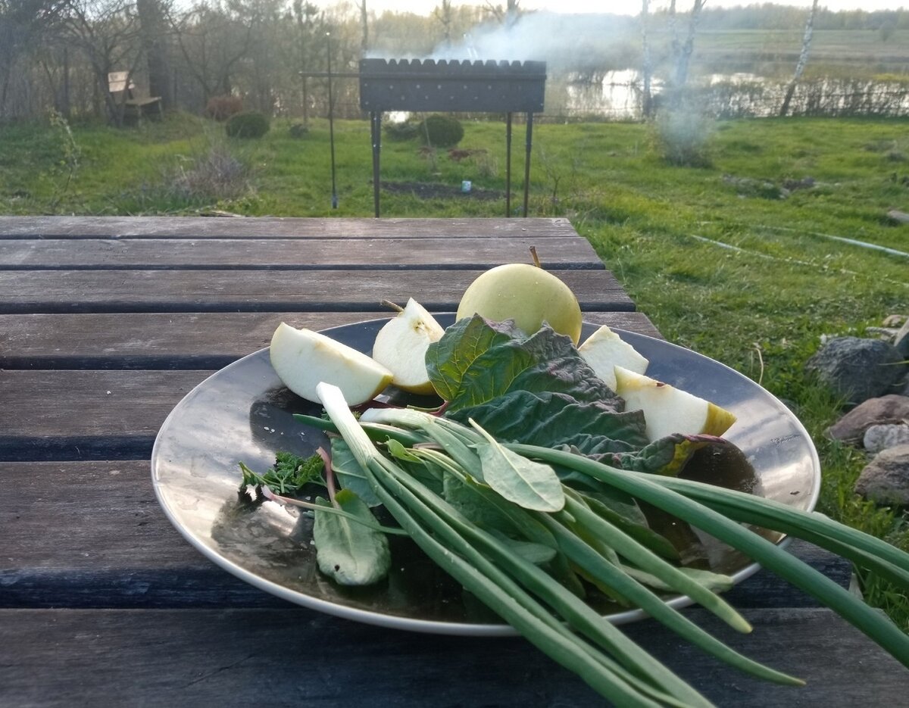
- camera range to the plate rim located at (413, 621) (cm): 45.1
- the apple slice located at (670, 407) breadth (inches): 1.1
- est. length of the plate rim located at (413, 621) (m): 0.251
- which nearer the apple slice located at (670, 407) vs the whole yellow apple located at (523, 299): apple slice
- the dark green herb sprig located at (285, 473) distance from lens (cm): 55.6
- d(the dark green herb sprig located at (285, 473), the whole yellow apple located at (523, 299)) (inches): 8.3
